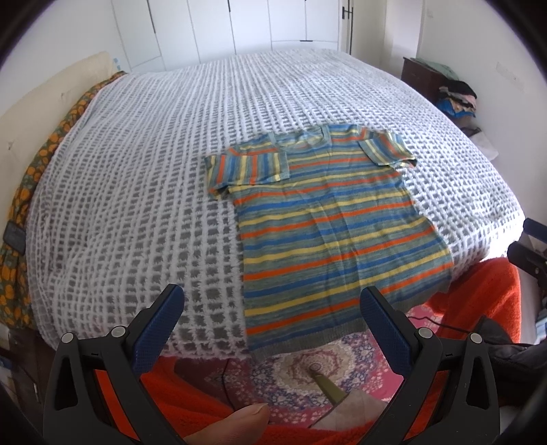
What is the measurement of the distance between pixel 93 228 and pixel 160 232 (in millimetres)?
247

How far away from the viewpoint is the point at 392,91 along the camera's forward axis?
28.90 inches

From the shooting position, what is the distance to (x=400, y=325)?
0.072 m

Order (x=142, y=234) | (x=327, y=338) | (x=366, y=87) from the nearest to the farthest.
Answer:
1. (x=327, y=338)
2. (x=142, y=234)
3. (x=366, y=87)

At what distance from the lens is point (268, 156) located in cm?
49.5

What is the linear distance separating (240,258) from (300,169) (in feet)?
0.798

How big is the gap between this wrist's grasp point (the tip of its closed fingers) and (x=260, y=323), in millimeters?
190

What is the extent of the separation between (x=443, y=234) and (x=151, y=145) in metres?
0.841

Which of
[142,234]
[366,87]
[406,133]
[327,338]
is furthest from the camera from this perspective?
[366,87]

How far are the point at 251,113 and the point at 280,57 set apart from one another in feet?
2.942

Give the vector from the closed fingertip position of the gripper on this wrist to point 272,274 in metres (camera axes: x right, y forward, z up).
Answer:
(0.002, 0.190, -0.041)

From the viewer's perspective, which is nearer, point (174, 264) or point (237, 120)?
point (174, 264)

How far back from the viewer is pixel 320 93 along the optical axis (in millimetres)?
693

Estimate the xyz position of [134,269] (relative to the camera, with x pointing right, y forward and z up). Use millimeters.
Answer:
(-267, 342, -85)

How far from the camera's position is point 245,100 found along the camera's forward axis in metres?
0.703

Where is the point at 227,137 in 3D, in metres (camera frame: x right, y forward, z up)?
(-0.130, 0.574, 0.261)

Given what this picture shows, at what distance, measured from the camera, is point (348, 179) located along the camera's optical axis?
429 mm

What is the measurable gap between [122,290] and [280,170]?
41.7 cm

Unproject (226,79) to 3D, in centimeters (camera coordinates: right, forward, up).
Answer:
(-23.8, 90.1, 77.0)

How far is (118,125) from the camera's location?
2.095 feet

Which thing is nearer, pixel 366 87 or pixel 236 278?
pixel 236 278

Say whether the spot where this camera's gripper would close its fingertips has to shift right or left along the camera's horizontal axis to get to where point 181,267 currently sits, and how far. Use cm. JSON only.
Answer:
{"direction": "left", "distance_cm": 15.8}

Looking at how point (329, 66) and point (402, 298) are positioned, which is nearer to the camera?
point (402, 298)

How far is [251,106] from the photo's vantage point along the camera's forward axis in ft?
2.198

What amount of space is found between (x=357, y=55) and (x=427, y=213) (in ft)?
9.895

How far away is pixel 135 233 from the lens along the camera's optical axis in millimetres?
398

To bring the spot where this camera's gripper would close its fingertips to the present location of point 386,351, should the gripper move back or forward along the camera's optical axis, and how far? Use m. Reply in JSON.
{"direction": "back", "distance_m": 0.057}
